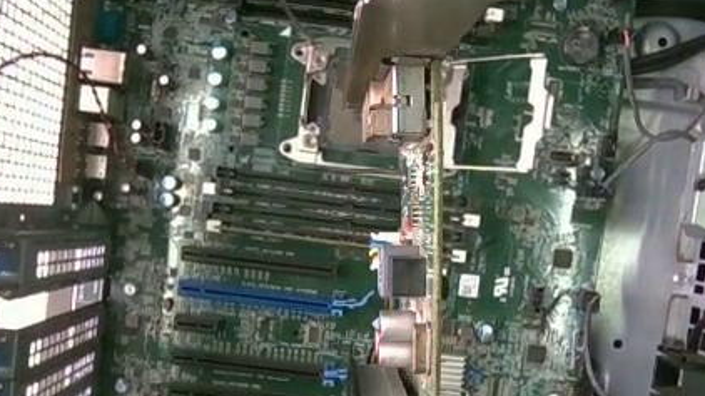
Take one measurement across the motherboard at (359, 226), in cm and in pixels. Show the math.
Real size ~ 29.6 cm
Opposite edges: (95, 198), (597, 253)
Apparent size = sqrt((597 - 95)**2 + (253 - 198)**2) = 505 px
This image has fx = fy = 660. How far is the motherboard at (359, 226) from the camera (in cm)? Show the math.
Distance = focal length * real size / apparent size = 660 * 29.6 / 505 = 38.7 cm
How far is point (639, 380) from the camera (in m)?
0.406
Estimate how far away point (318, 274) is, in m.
0.384
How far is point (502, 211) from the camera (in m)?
0.386
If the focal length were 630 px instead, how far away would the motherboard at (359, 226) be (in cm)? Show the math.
Distance = focal length * real size / apparent size = 630 * 29.6 / 505 = 36.9 cm
